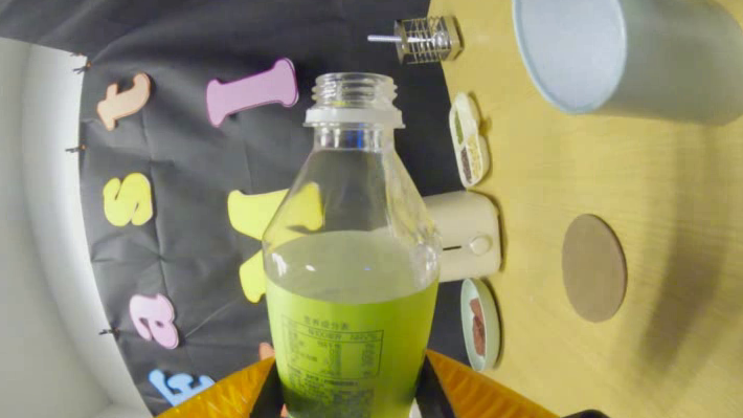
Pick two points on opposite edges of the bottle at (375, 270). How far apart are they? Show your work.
True size ≈ 4.6 cm
Opposite edges: (267, 281), (438, 264)
Size in the image = √((438 - 267)² + (281 - 264)²) = 172 px
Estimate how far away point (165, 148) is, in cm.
89.2
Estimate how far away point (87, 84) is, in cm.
89.4
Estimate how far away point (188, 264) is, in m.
0.932
